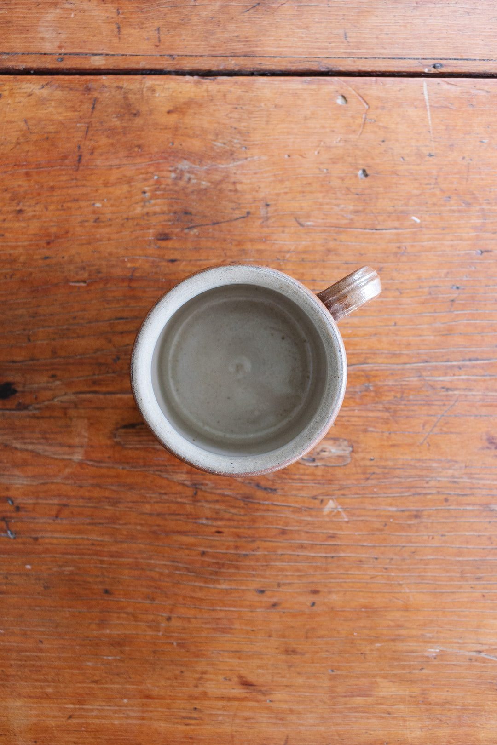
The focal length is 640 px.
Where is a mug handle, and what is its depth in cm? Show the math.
Location: (351, 292)
Edges: (326, 307), (378, 276)
Size in pixels = √((378 - 326)² + (307 - 276)²) = 61 px
Actual size ≈ 2.5 cm
Distance = focal length · actual size / size in pixels = 640 · 2.5 / 61 = 26.2 cm
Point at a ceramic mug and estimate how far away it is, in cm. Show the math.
Location: (245, 365)
Edges: (149, 425), (379, 280)
Size in pixels = √((379 - 149)² + (425 - 280)²) = 272 px
Actual size ≈ 12.7 cm
Distance = focal length · actual size / size in pixels = 640 · 12.7 / 272 = 29.9 cm
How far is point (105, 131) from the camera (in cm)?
32.3
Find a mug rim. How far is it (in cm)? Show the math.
Location: (225, 459)
Edges: (131, 353), (344, 387)
Size in pixels = √((344 - 131)² + (387 - 353)²) = 216 px
Actual size ≈ 8.9 cm
Distance = focal length · actual size / size in pixels = 640 · 8.9 / 216 = 26.4 cm
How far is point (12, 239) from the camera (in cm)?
32.2
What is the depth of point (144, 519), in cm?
32.0
